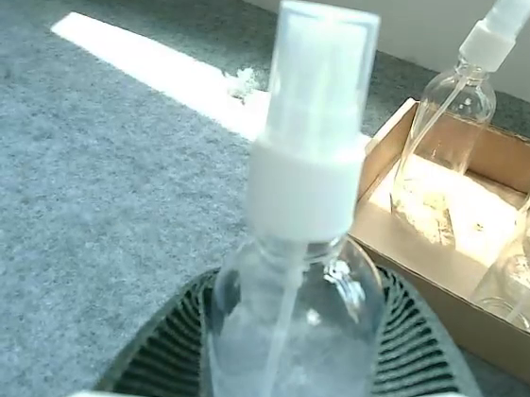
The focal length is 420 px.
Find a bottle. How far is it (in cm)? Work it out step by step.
Pixel: (456, 107)
Edge pixels: (424, 91), (492, 116)
Size in pixels = sqrt((492 - 424)^2 + (116 - 91)^2) = 72 px
Real size: about 4.0 cm
Depth = focal length * real size / size in pixels = 420 * 4.0 / 72 = 23.3 cm
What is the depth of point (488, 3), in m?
0.388
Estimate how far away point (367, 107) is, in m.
0.384
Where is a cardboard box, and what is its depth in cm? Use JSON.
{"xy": [506, 163], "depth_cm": 31.2}
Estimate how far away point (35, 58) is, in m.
0.387
